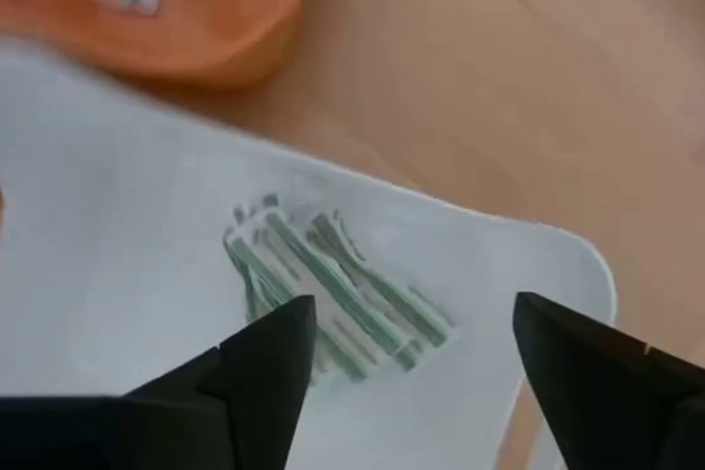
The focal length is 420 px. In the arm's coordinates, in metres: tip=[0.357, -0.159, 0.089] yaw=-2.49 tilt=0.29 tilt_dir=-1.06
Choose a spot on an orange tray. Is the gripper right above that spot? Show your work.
Orange tray: at (212, 43)
Spot straight below the gripper: (388, 263)
Offset right in the image ~ -0.056 m
Offset up in the image ~ 0.073 m
Image right, in the arm's axes = (cos(yaw), sin(yaw)) = (cos(-2.49), sin(-2.49)) = (-0.795, -0.606)
Image up, in the arm's axes = (-sin(yaw), cos(yaw)) = (0.606, -0.795)
Move = offset right * image right + offset up * image up = -0.056 * (-0.795, -0.606) + 0.073 * (0.606, -0.795) = (0.089, -0.024) m
New position = tip + move = (0.357, -0.159) + (0.089, -0.024) = (0.446, -0.183) m
Distance to move = sqrt(0.089**2 + (-0.024)**2) = 0.092 m
Lined up (within 0.02 m)? 0.092 >= 0.02, so no
